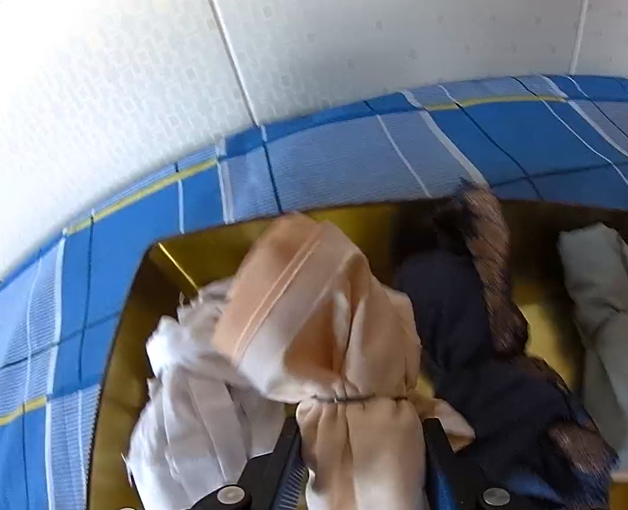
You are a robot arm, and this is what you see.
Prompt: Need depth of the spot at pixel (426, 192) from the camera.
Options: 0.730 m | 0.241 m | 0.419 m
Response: 0.241 m

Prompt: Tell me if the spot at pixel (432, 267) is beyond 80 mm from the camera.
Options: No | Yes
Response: Yes

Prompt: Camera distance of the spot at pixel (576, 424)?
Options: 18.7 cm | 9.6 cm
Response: 9.6 cm

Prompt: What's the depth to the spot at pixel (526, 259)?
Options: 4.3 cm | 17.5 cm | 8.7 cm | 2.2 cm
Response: 17.5 cm

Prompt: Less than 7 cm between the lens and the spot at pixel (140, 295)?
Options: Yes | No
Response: No

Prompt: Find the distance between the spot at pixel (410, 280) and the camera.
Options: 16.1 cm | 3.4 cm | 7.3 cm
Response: 16.1 cm

